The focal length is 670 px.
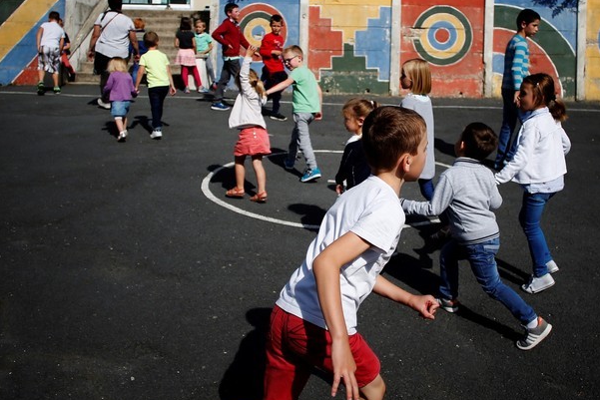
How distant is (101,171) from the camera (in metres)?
9.55

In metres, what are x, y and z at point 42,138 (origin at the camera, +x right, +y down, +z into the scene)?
(-4.44, -1.07, 11.50)

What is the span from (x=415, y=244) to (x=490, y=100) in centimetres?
1210

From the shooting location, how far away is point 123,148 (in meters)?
11.0

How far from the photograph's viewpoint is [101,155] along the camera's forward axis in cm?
1046

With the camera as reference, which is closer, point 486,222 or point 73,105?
point 486,222

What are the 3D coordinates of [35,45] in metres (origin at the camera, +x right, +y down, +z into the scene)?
(-7.56, -4.43, 19.01)

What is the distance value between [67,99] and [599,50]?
14320 mm

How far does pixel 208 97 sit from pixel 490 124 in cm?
699

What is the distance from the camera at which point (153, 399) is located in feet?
13.8

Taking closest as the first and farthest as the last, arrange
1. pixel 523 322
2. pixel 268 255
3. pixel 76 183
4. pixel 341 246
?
pixel 341 246 → pixel 523 322 → pixel 268 255 → pixel 76 183

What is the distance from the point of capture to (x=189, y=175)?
31.4 feet

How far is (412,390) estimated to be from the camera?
443 centimetres

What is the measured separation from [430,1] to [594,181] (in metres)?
10.1

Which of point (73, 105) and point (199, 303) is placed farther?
point (73, 105)

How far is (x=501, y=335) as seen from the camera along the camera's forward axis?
5.21 m

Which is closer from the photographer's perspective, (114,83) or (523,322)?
(523,322)

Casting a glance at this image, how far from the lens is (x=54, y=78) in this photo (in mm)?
16952

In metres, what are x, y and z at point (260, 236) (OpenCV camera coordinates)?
(-0.43, 0.39, 7.22)

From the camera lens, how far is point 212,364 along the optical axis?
15.2 ft

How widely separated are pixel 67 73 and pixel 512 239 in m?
14.8

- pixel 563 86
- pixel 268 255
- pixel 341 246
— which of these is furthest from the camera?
pixel 563 86

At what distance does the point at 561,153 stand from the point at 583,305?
1.36 m
